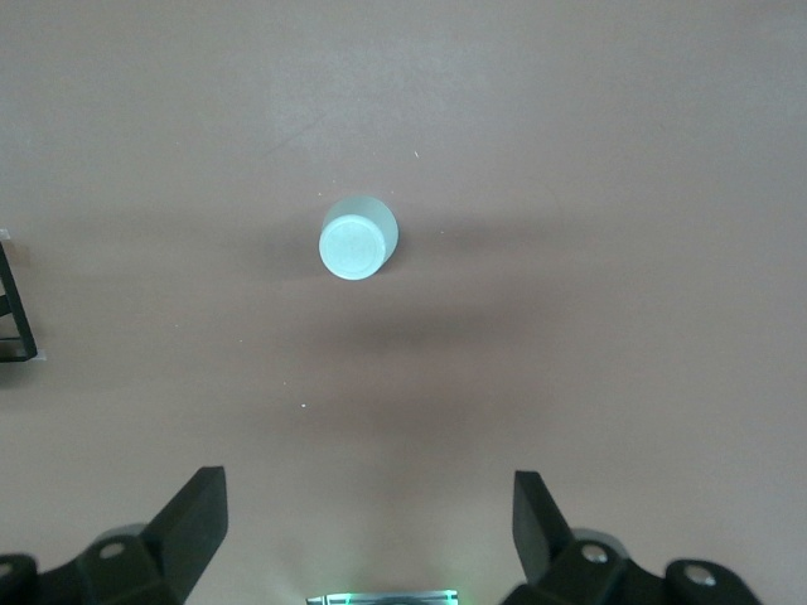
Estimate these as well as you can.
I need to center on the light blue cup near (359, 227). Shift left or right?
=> left
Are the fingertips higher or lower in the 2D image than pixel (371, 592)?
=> higher
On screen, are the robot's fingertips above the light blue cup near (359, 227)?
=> no
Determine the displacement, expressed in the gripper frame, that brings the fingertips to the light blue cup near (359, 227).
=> left 2.6 cm, then up 9.5 cm, then forward 25.6 cm
